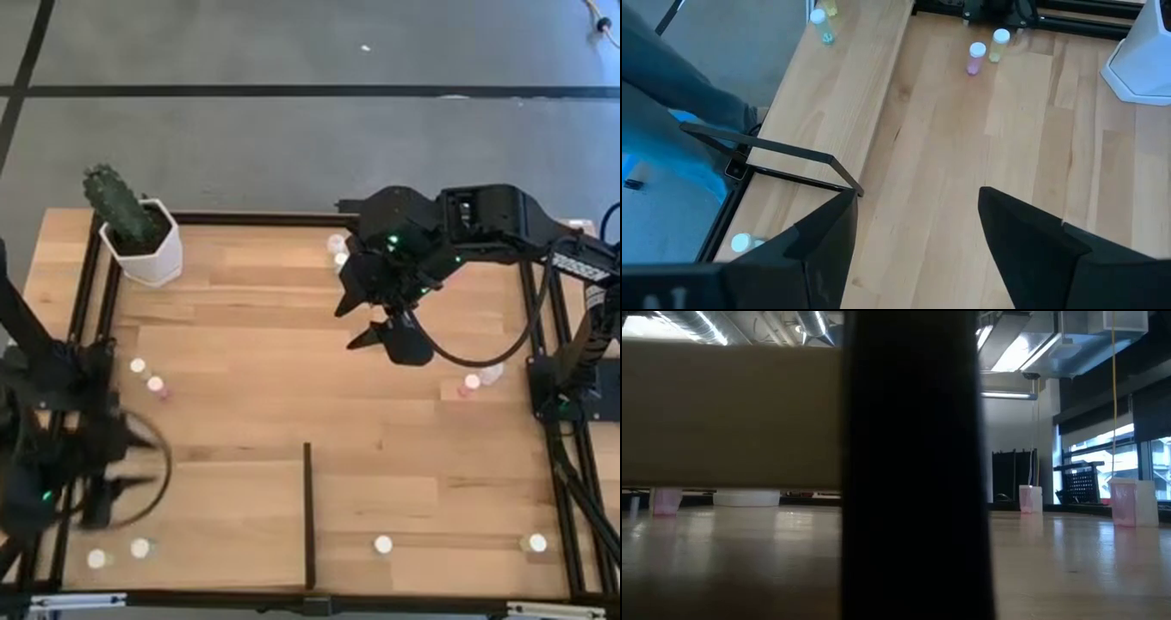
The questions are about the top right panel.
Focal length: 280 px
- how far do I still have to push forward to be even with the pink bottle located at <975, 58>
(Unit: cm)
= 41
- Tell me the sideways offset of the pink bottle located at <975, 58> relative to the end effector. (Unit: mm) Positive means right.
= 129
